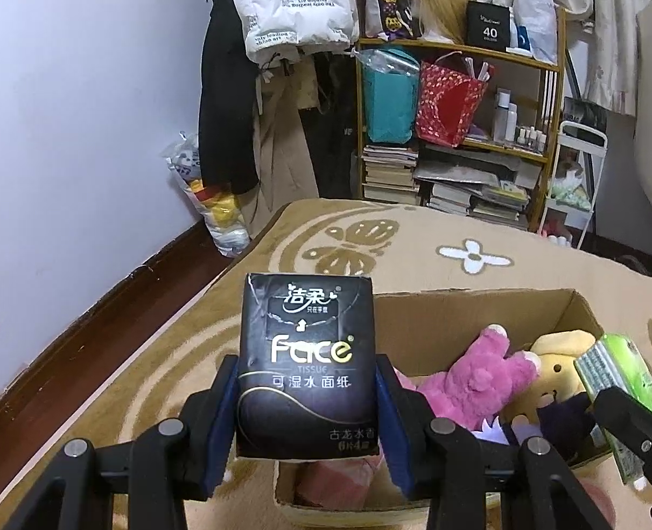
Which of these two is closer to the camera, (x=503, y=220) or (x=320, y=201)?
(x=320, y=201)

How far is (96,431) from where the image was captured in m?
0.251

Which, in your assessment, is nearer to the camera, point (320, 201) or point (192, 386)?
point (192, 386)

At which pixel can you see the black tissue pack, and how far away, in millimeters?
(308, 365), 103 millimeters

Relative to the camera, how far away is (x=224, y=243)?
1228mm

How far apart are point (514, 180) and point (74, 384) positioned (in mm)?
1683

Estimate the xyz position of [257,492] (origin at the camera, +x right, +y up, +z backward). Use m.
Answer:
(-0.052, -0.181, -0.217)

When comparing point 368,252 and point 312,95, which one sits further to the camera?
point 312,95

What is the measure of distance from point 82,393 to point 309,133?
3.806 ft

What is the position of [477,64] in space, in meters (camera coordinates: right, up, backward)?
(0.470, 0.613, -0.806)

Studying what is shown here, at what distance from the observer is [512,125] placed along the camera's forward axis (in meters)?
0.984

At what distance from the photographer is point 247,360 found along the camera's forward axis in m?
0.102

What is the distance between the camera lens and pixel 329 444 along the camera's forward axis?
9.5 centimetres

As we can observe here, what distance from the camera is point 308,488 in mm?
191

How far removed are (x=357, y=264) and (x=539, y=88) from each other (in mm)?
1156

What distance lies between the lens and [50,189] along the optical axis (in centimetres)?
69.0

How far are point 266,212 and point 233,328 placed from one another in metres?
0.880

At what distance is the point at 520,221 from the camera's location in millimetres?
1108
